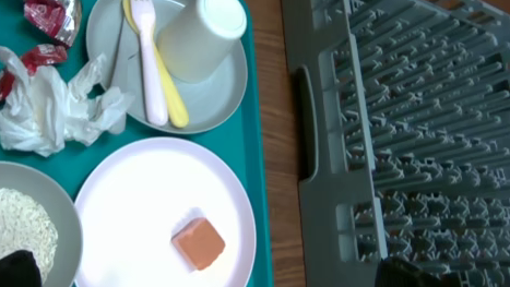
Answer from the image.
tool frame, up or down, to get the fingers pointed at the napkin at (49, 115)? down
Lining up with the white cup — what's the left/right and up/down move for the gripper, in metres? 0.009 to the left and 0.012 up
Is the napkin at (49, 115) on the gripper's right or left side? left
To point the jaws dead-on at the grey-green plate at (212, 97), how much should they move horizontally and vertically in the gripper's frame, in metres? 0.006 to the right and 0.062 down
